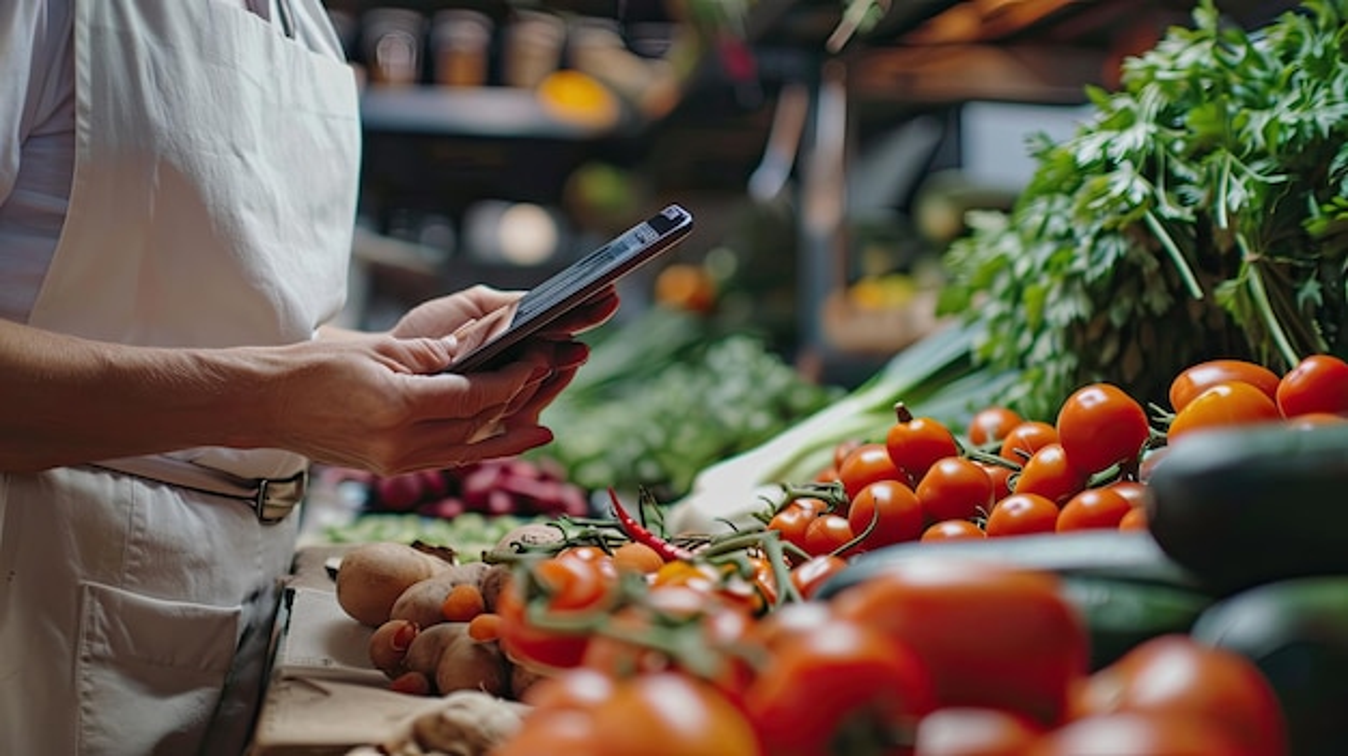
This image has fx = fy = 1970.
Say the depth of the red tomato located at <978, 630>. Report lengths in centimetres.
The depth is 70.2 cm.
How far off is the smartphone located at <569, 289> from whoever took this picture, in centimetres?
Maybe 107.9 cm.
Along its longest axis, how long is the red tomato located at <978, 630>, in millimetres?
My estimate is 87 mm.
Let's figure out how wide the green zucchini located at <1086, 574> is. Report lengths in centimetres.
I'd put it at 5.5 cm.
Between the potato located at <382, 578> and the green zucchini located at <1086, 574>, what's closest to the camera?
Looks like the green zucchini.
